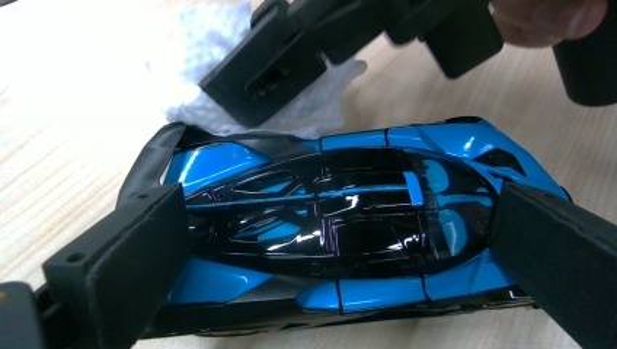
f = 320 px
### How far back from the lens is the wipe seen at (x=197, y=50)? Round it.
Its depth is about 0.10 metres.

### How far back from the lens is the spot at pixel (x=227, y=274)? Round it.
Its depth is about 0.08 metres.

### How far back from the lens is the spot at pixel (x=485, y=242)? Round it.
Its depth is about 0.09 metres.

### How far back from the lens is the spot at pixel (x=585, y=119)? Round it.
Its depth is about 0.15 metres.

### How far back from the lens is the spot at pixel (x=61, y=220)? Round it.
Its depth is about 0.13 metres.

